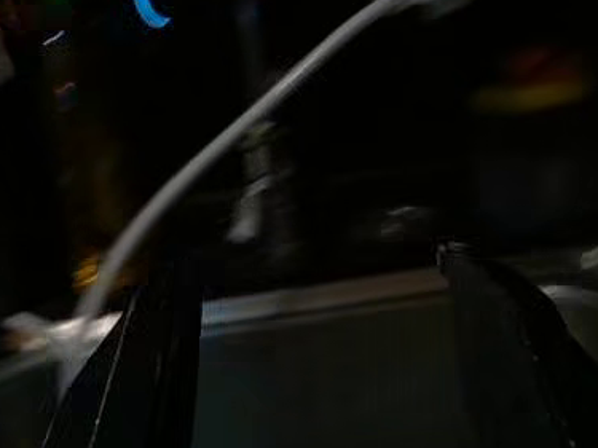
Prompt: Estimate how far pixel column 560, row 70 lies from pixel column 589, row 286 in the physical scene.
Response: 17.4 cm

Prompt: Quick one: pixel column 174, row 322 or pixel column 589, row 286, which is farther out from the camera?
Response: pixel column 589, row 286

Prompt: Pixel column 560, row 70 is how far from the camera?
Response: 52.8 cm

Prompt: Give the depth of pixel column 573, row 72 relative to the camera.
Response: 52.9 cm

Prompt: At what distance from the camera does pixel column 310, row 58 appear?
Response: 44.8 cm

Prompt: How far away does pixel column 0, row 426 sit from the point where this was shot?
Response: 50.5 cm

